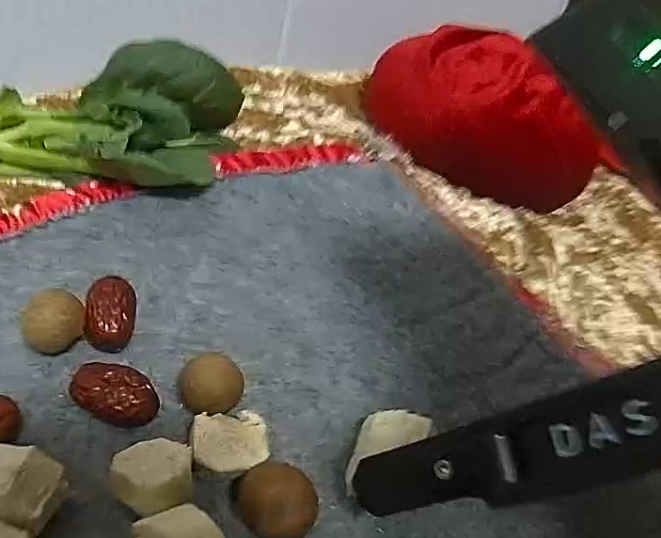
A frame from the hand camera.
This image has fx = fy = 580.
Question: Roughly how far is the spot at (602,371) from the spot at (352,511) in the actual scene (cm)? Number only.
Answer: 15.7

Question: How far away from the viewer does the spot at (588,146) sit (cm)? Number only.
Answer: 37.5

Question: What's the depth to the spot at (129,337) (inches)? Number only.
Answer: 7.5

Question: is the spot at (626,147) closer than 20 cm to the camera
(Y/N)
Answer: Y

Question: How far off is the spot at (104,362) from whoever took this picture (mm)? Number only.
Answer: 187

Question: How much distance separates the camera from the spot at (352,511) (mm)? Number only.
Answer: 173

